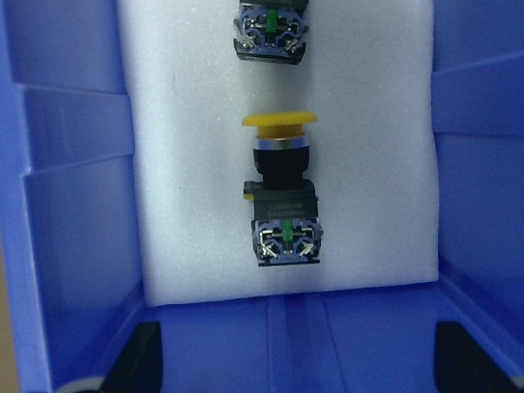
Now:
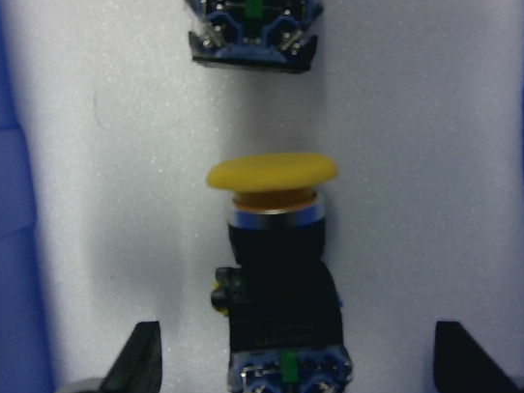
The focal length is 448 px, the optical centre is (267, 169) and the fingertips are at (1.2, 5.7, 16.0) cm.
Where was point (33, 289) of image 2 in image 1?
[132, 193]
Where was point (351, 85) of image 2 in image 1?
[327, 72]
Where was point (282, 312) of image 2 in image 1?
[283, 198]
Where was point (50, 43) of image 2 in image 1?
[147, 44]
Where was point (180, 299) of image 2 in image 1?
[221, 202]
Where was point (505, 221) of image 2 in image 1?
[421, 158]
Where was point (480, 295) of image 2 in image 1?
[405, 205]
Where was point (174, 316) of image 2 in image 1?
[217, 213]
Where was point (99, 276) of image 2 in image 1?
[171, 187]
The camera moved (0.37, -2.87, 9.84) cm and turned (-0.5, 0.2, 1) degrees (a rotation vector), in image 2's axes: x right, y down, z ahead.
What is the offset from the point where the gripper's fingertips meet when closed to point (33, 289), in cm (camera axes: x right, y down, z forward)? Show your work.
In image 1: (132, 193)
Lens distortion: small
Corrected for the turn = (132, 193) rotated by (0.5, -0.2, -1) degrees = (131, 191)
Parallax in x = 131 - 33 = 98 px
Pixels from centre = 131 - 267 = -136 px
Depth = (focal length × move right - pixels from centre × move ahead) / parallax = (448 × 0.37 - (-136) × 9.84) / 98 = (165.76 - (-1338.24)) / 98 = 1504 / 98 = 15.3 cm
Right of the camera = (x - centre x) × depth / focal length = (33 - 267) × 15.3 / 448 = -8.0 cm
Down from the camera = (y - centre y) × depth / focal length = (289 - 169) × 15.3 / 448 = 4.1 cm
From the fingertips = (right, down, depth) - fingertips = (-8.0, 4.1, 15.3) - (1.2, 5.7, 16.0) = (-9.2, -1.6, -0.7) cm
Between the fingers? no
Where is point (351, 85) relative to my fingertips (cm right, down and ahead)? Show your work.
In image 1: (327, 72)
Lens distortion: small
Corrected for the turn = (327, 72) rotated by (0.5, -0.2, -1) degrees = (324, 67)
Parallax in x = 324 - 351 = -27 px
Pixels from centre = 324 - 267 = 57 px
Depth = (focal length × move right - pixels from centre × move ahead) / parallax = (448 × 0.37 - 57 × 9.84) / (-27) = (165.76 - 560.88) / (-27) = -395.12 / (-27) = 14.6 cm
Right of the camera = (x - centre x) × depth / focal length = (351 - 267) × 14.6 / 448 = 2.7 cm
Down from the camera = (y - centre y) × depth / focal length = (85 - 169) × 14.6 / 448 = -2.7 cm
From the fingertips = (right, down, depth) - fingertips = (2.7, -2.7, 14.6) - (1.2, 5.7, 16.0) = (1.5, -8.4, -1.4) cm
Between the fingers? no
